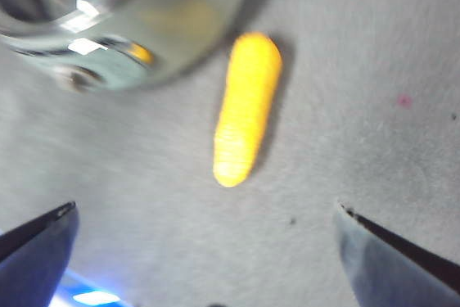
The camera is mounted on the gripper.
To aim directly at the yellow corn located at 256,64, the end effector must shift, in its own camera frame, up.
Compared with the fingertips, the yellow corn located at 256,64 sits off to the side by 3.7 centimetres right.
Ignoring sideways offset, the yellow corn located at 256,64 is ahead of the fingertips along the gripper's axis by 19.7 centimetres.
